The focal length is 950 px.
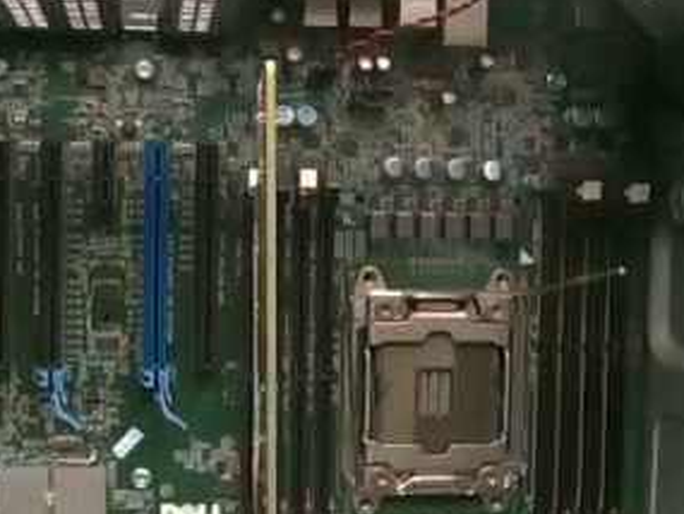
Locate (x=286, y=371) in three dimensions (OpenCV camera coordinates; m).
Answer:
(-0.023, 0.047, 0.387)

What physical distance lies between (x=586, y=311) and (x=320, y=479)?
0.132m

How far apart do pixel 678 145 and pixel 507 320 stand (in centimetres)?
9.7

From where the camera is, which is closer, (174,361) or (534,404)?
(174,361)

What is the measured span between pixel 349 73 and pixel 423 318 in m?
0.104

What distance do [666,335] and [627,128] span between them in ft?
0.288

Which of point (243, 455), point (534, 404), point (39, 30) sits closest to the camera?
point (39, 30)

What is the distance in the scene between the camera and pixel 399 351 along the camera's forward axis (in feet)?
1.293

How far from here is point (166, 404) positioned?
1.195ft

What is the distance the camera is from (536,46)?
0.407 m

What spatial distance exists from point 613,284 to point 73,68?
0.789 ft

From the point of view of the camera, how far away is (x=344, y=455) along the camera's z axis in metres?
0.392

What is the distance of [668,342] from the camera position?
1.349ft

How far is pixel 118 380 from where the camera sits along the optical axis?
375mm

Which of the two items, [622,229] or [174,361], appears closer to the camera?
[174,361]

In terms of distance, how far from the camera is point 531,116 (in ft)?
1.335

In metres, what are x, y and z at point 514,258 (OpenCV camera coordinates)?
(0.071, 0.001, 0.406)

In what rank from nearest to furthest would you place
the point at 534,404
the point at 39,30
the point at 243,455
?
the point at 39,30
the point at 243,455
the point at 534,404

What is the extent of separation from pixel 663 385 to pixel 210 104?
21.9cm

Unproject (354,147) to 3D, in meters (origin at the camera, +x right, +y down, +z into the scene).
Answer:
(0.004, -0.044, 0.390)

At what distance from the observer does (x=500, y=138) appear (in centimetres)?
40.4

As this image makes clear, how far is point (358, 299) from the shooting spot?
1.285ft

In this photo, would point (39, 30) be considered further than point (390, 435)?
No
